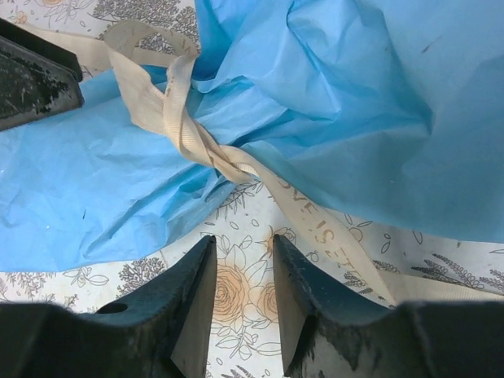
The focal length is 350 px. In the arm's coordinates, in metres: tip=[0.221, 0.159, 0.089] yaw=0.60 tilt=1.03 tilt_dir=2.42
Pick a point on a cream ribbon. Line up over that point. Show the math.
Cream ribbon: at (159, 114)
Spot straight below the gripper: (295, 240)
Error right in the picture ~ -0.049 m
Error up in the picture ~ 0.065 m
Picture right, in the arm's axes = (cos(yaw), sin(yaw)) = (cos(0.60), sin(0.60)) = (0.825, 0.565)
Picture up, in the arm's axes = (-sin(yaw), cos(yaw)) = (-0.565, 0.825)
Move = error right * picture right + error up * picture up = -0.049 * (0.825, 0.565) + 0.065 * (-0.565, 0.825) = (-0.077, 0.026) m
Goal = tip + move = (0.221, 0.159) + (-0.077, 0.026) = (0.144, 0.185) m
Distance to move = sqrt((-0.077)**2 + 0.026**2) = 0.081 m
Lined up before the move (within 0.02 m)? 0.081 >= 0.02, so no
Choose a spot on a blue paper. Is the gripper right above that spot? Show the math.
Blue paper: at (406, 105)
Spot straight below the gripper: (295, 240)
Error right in the picture ~ 0.066 m
Error up in the picture ~ 0.056 m
Picture right, in the arm's axes = (cos(yaw), sin(yaw)) = (cos(0.60), sin(0.60)) = (0.825, 0.565)
Picture up, in the arm's axes = (-sin(yaw), cos(yaw)) = (-0.565, 0.825)
Move = error right * picture right + error up * picture up = 0.066 * (0.825, 0.565) + 0.056 * (-0.565, 0.825) = (0.023, 0.083) m
Goal = tip + move = (0.221, 0.159) + (0.023, 0.083) = (0.244, 0.242) m
Distance to move = sqrt(0.023**2 + 0.083**2) = 0.086 m
Lined up (within 0.02 m)? 0.086 >= 0.02, so no
